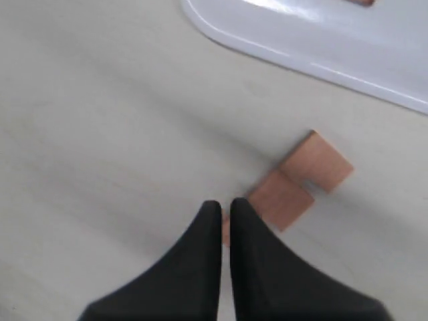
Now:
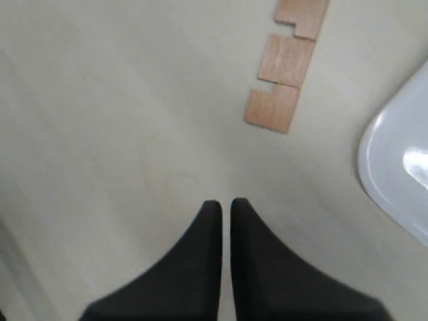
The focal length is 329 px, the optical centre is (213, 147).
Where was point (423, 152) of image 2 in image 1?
out of view
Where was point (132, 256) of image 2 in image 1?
[27, 210]
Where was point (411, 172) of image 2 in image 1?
out of view
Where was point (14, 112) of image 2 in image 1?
out of view
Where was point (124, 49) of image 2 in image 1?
out of view
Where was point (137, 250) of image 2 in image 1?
[29, 201]
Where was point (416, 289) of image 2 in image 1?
[289, 112]
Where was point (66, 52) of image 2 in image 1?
out of view
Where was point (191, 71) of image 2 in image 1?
out of view
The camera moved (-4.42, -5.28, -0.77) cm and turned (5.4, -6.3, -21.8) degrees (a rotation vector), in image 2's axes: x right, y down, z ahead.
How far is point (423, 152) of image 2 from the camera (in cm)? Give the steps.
Same point in image 1: out of view, so can't triangulate
Depth by eye ~ 15.7 cm
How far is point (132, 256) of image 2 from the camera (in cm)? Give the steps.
Same point in image 1: (27, 210)
Lens distortion: small
Without the rotation = (27, 210) rotated by (-5.4, 6.3, 21.8) degrees = (54, 173)
Shift in y = 173 - 256 = -83 px
Pixels from centre = 173 - 147 = 26 px
Depth = (focal length * move down - pixels from centre * move ahead) / shift = (329 * (-5.28) - 26 * (-0.77)) / (-83) = (-1737.12 - (-20.02)) / (-83) = -1717.1 / (-83) = 20.7 cm
